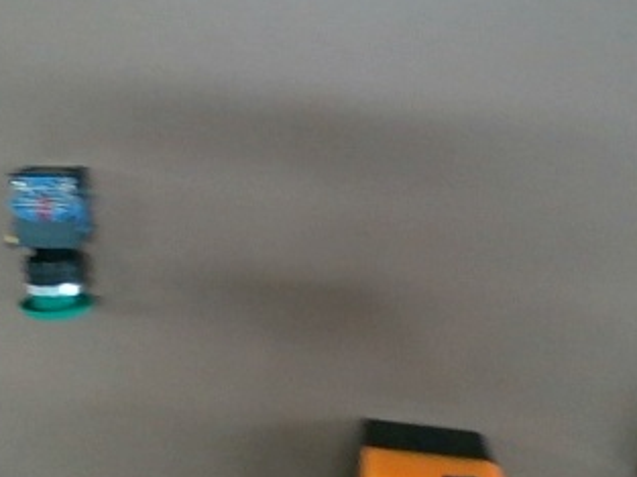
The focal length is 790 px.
From where the camera stands, is pixel <167, 398> or pixel <524, 19> closer?
A) pixel <524, 19>
B) pixel <167, 398>
=> A)
Looking at this photo, what's the depth of pixel <524, 302>?
A) 93.3 centimeters
B) 44.0 centimeters
=> B)
Depth to pixel <454, 188>, please.
A) 42.1 centimeters
B) 68.0 centimeters
=> A)
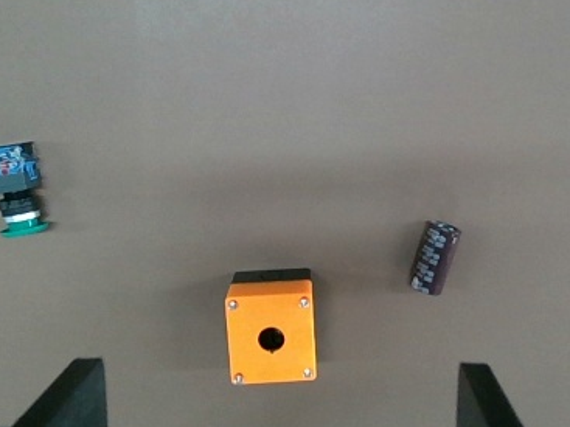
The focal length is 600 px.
Looking at this photo, what's the depth of pixel <412, 396>?
A) 59.1 centimeters
B) 26.2 centimeters
C) 88.8 centimeters
D) 39.4 centimeters
=> A)
Depth to pixel <143, 86>, please.
A) 216.7 centimeters
B) 106.6 centimeters
C) 52.5 centimeters
=> C)
